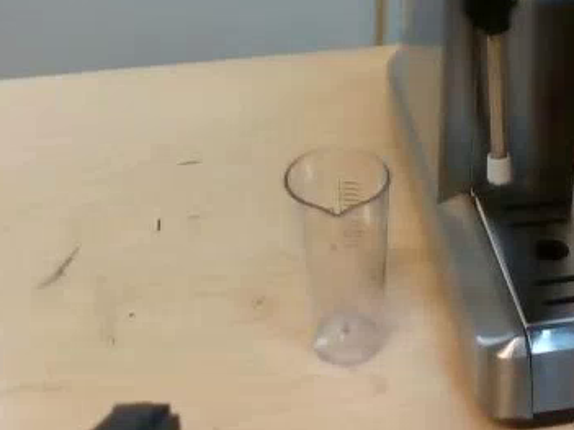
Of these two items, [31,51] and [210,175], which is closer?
[210,175]

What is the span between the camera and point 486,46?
0.484 meters

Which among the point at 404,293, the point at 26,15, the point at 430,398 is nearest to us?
the point at 430,398

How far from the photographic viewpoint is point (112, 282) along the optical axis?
597mm

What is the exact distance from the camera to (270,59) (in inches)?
31.16

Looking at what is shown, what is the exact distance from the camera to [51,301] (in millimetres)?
587

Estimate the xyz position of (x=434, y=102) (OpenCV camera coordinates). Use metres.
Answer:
(0.081, -0.062, 0.541)

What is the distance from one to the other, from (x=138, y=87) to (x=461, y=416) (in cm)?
39.2

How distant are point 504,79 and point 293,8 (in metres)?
0.518

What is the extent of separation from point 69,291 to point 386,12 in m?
0.524

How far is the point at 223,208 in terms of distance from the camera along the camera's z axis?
2.113 feet

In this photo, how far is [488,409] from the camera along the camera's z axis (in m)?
0.482

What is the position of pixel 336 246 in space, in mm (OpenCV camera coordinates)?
(23, 15, 472)

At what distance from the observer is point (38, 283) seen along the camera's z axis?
600 millimetres

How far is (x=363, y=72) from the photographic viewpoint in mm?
767

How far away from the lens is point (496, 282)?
19.48 inches

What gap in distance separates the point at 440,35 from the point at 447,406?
0.191 m

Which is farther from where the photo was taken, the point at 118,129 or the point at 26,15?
the point at 26,15

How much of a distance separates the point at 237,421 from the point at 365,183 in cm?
13.7

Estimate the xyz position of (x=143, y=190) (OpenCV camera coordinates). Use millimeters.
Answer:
(-94, -16, 666)

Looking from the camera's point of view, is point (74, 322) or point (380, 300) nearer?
point (380, 300)

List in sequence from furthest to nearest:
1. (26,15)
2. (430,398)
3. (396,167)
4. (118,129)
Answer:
(26,15) > (118,129) > (396,167) > (430,398)

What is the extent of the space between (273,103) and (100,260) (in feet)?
0.647
